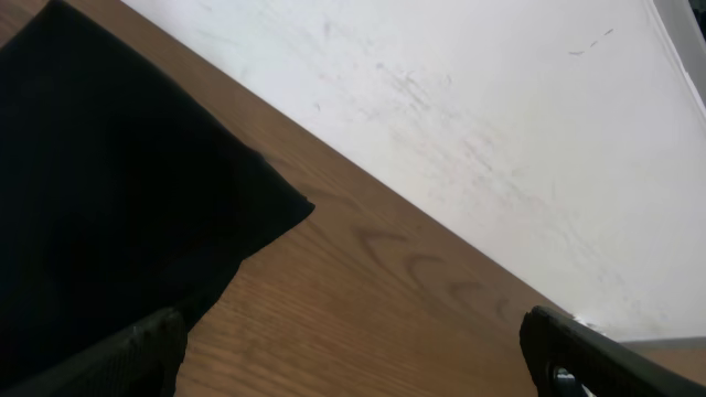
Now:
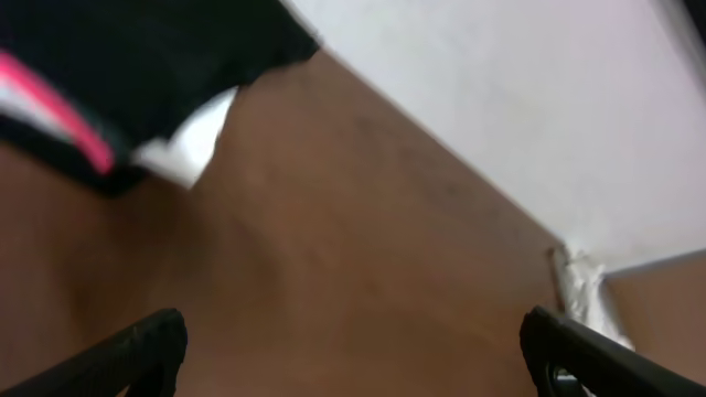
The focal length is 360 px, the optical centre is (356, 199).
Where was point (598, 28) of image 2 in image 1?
[636, 153]
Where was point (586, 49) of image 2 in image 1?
[619, 170]
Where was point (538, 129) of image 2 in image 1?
[556, 231]
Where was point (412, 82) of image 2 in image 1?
[418, 181]
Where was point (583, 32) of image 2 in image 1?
[618, 155]
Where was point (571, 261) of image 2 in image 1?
hidden
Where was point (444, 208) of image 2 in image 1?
[445, 326]
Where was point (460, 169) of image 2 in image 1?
[466, 264]
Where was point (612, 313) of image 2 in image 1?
out of view
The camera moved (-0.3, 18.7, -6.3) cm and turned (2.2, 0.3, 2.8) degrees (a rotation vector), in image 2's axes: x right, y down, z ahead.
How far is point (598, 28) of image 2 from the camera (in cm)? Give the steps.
In image 1: (636, 153)
Lens distortion: small
Without the rotation = (636, 153) rotated by (-2.2, -0.3, -2.8) degrees = (629, 154)
Shift in y = 154 − 28 = 126 px
Pixels from centre = 154 − 199 = -45 px
Depth = (focal length × move down − pixels from centre × move ahead) / shift = (360 × 18.7 − (-45) × (-6.3)) / 126 = (6732 − 283.5) / 126 = 6448.5 / 126 = 51.2 cm
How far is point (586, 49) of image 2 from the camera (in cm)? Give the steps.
In image 1: (619, 170)
Lens distortion: small
Without the rotation = (619, 170) rotated by (-2.2, -0.3, -2.8) degrees = (614, 171)
Shift in y = 171 − 49 = 122 px
Pixels from centre = 171 − 199 = -28 px
Depth = (focal length × move down − pixels from centre × move ahead) / shift = (360 × 18.7 − (-28) × (-6.3)) / 122 = (6732 − 176.4) / 122 = 6555.6 / 122 = 53.7 cm
